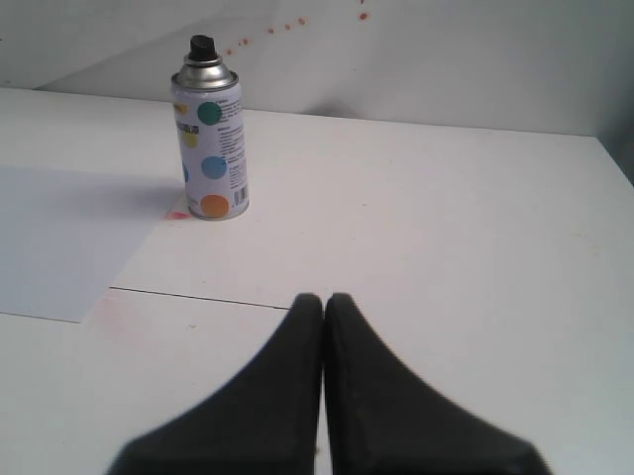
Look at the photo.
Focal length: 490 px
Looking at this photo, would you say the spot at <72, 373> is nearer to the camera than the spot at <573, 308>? Yes.
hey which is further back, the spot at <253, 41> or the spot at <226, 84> The spot at <253, 41>.
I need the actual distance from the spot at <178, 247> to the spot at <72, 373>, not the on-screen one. Approximately 5.7 in.
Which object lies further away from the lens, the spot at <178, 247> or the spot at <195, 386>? The spot at <178, 247>.
